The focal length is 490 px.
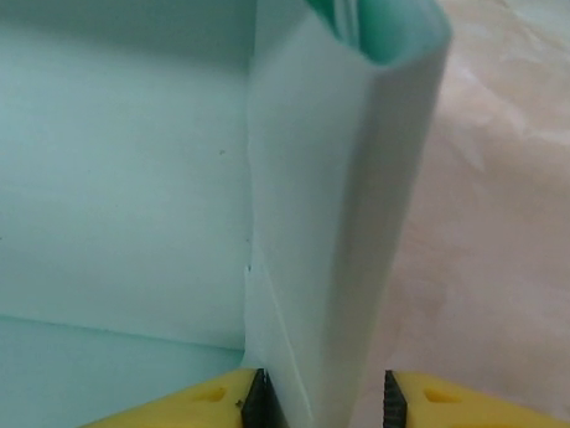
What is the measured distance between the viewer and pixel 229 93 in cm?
7.7

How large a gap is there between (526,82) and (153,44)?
6.29 inches

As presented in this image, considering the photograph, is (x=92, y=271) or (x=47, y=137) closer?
(x=47, y=137)

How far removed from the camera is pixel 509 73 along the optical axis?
0.184 meters

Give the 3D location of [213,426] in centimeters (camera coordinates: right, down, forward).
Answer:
(-1.0, 3.0, 7.0)

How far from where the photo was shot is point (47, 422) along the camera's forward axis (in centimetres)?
11.3

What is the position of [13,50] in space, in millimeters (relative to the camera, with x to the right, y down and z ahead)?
(-40, -24, 75)

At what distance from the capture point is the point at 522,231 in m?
0.149

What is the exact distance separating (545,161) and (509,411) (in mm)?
119

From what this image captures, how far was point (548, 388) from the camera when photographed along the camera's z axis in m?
0.124

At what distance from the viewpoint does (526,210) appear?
15.2cm

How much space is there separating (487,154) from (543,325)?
0.061 m

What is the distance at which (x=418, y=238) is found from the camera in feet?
0.480

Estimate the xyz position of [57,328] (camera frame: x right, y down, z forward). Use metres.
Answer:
(-0.055, 0.028, 0.123)

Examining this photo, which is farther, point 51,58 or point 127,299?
point 127,299

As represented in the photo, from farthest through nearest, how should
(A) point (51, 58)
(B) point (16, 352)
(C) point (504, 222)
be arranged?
(C) point (504, 222) → (B) point (16, 352) → (A) point (51, 58)

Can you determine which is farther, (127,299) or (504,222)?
(504,222)

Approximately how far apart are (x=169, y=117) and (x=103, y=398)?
7.2 centimetres

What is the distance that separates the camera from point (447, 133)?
16.8cm

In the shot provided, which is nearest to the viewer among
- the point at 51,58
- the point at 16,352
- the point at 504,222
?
the point at 51,58

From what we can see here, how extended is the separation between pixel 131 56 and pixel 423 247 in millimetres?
101

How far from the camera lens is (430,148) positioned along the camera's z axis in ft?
0.538

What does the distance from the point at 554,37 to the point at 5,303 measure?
0.715 ft
